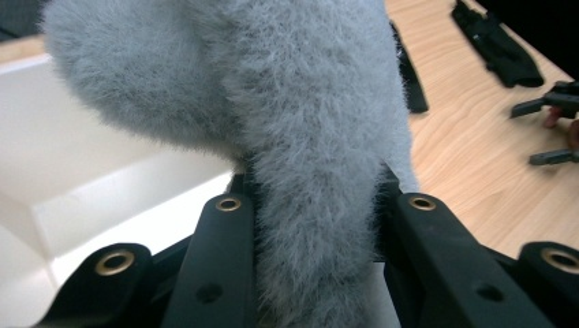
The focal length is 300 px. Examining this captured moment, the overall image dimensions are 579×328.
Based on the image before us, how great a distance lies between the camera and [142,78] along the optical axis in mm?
96

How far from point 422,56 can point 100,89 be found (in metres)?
0.51

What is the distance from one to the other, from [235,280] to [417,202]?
0.172ft

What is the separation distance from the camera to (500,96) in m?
0.48

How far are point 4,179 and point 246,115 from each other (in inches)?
10.52

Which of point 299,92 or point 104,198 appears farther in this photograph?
point 104,198

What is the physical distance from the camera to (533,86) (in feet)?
1.65

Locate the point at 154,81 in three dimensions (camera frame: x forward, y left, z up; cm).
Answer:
(9.5, 4.4, 2.7)

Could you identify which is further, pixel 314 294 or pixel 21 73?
pixel 21 73

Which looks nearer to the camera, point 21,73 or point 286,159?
point 286,159

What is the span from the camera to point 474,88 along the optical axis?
1.565 ft

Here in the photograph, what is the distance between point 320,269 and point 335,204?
0.68 inches

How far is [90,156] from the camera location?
269mm

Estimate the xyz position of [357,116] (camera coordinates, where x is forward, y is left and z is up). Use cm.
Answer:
(8.0, -1.8, 1.3)

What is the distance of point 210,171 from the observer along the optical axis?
317mm

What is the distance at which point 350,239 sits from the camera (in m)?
0.08

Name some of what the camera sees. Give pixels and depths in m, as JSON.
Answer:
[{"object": "mitten", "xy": [287, 123], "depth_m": 0.078}]

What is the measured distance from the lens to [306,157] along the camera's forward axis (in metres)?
0.08
